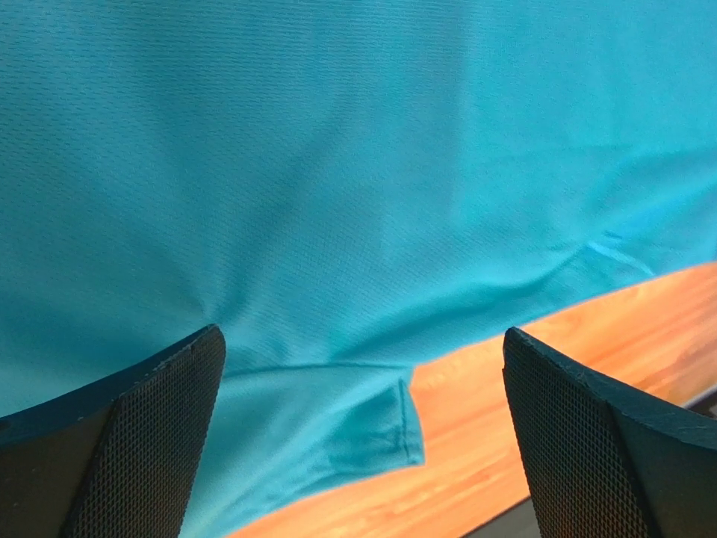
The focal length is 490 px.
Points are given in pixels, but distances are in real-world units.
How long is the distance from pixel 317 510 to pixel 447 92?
0.203 meters

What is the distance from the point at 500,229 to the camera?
208 mm

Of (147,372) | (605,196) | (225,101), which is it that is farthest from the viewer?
(605,196)

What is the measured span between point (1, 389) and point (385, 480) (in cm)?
18.3

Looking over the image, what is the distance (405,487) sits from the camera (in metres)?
0.271

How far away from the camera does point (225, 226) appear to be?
0.487 ft

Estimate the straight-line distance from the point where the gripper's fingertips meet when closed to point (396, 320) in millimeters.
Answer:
57

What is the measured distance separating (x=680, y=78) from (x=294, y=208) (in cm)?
19.2

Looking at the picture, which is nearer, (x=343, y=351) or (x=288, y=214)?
(x=288, y=214)

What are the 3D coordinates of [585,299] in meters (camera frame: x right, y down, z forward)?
(0.124, 0.017, 0.263)

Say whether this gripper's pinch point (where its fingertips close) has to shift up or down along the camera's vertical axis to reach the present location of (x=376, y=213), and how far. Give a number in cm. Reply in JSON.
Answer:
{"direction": "up", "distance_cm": 4.0}

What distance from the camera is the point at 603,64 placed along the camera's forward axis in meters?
0.192

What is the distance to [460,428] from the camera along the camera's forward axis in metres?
0.270

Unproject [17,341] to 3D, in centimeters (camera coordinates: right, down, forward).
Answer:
(-9.5, 2.0, 13.5)

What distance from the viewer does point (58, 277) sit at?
0.434ft

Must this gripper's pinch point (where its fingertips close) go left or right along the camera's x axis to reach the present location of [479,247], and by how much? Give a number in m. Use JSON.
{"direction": "right", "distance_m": 0.051}

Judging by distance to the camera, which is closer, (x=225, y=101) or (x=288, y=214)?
(x=225, y=101)

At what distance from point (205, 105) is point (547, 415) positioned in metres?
0.116

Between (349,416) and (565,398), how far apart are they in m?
0.132

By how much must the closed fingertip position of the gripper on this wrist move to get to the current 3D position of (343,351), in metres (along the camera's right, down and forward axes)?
(-0.007, 0.013, 0.048)

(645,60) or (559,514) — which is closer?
(559,514)

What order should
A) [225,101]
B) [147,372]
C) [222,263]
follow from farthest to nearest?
[222,263] > [225,101] > [147,372]

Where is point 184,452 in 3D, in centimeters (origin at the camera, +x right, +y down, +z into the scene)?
(-4.2, 4.4, 11.6)

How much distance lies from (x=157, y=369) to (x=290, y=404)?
0.323ft

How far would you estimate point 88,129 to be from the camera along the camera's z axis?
120mm

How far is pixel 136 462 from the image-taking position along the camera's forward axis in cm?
9.2

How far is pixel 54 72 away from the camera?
111mm
